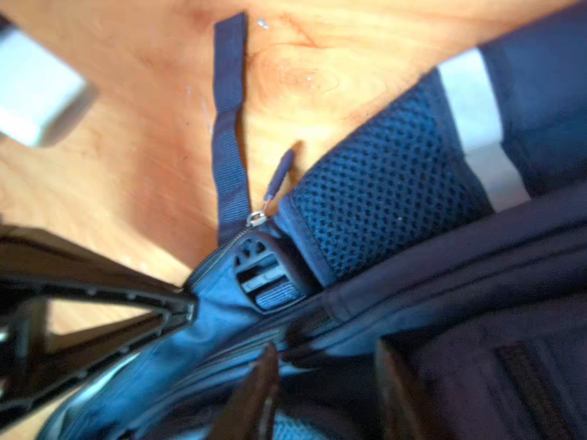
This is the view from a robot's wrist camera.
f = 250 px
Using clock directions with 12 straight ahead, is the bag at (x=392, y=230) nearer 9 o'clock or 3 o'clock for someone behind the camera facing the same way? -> 3 o'clock.
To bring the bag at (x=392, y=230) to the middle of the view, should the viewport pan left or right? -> Right.
